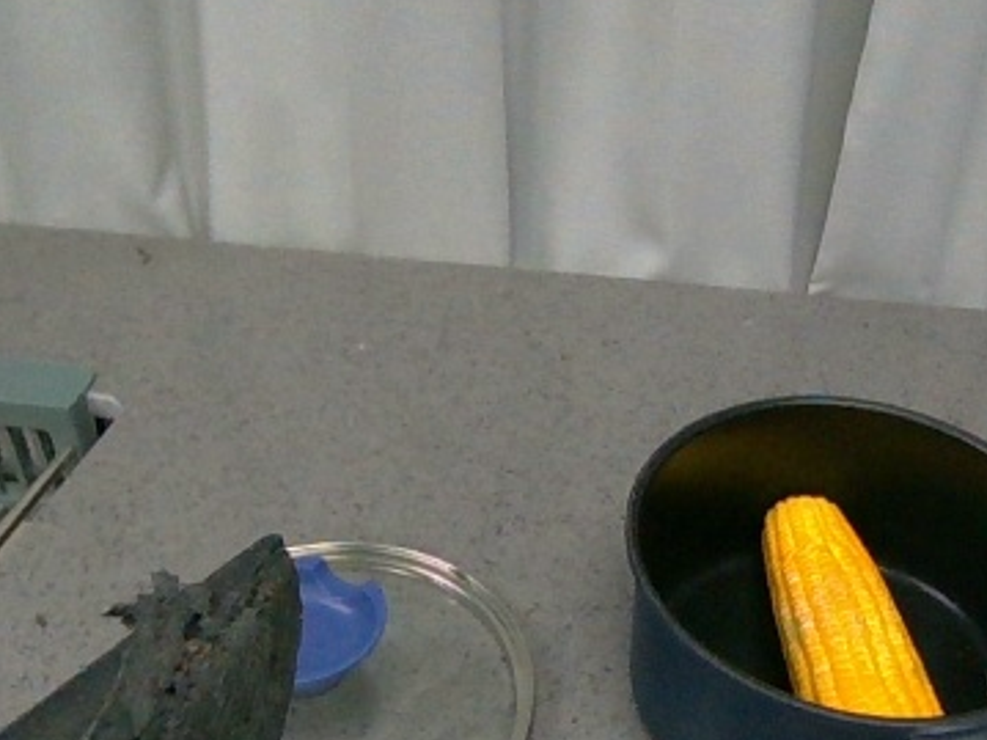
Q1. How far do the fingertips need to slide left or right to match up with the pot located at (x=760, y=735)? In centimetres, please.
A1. right by 2.6

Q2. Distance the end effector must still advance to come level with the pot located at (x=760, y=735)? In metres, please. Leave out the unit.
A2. 0.167

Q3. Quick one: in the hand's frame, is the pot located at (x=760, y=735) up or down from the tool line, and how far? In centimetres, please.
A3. down by 20.8

